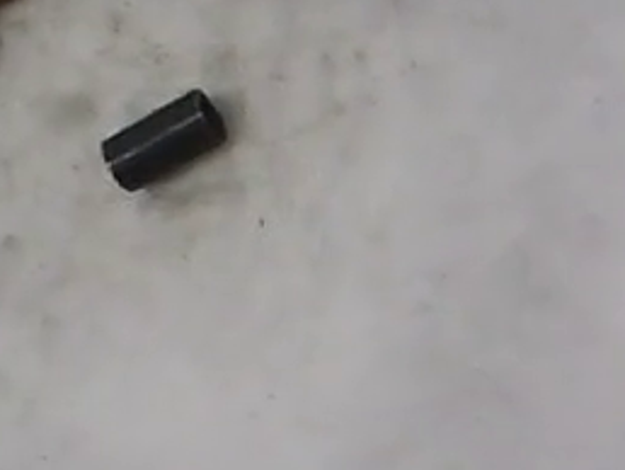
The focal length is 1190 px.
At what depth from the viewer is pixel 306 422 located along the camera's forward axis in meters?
0.343

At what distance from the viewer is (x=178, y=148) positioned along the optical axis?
347 mm

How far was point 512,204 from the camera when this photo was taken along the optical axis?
0.331 metres

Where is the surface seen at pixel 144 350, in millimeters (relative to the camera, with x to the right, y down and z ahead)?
(-51, 35, 360)

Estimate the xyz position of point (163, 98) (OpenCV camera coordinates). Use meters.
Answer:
(-0.045, -0.042, 0.364)

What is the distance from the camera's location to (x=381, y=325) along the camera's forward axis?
0.339 meters

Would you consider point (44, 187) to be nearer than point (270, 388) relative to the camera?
No

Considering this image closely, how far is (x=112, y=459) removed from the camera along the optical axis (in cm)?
36.1

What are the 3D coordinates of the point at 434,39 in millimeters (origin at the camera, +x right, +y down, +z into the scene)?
(34, -55, 341)

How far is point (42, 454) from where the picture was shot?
1.207ft

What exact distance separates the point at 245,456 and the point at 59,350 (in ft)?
0.228

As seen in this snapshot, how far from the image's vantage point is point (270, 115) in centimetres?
35.4

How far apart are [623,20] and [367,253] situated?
0.093 metres

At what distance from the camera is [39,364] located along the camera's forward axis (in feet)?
1.215

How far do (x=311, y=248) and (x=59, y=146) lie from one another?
0.089 m

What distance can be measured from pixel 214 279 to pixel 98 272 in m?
0.039

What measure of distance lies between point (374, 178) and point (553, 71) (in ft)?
0.186

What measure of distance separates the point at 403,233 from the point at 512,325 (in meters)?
0.040

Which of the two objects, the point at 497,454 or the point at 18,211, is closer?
the point at 497,454

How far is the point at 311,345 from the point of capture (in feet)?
1.131
